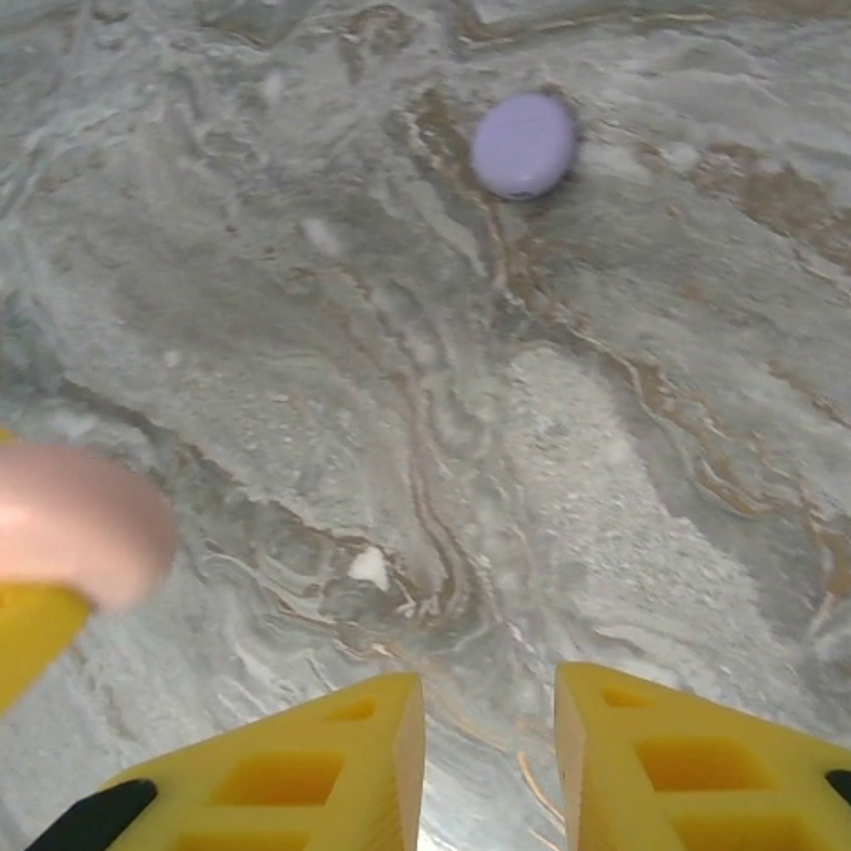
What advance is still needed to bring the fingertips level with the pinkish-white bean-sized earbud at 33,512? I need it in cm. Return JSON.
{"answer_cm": 4.0}
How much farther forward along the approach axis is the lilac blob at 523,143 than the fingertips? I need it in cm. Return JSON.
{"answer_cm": 28.2}
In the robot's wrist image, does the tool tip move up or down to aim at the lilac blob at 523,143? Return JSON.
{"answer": "up"}
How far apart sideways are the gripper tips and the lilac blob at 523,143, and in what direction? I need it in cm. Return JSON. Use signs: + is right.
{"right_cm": 2.0}
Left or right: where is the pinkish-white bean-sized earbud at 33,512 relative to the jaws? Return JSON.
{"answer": "left"}
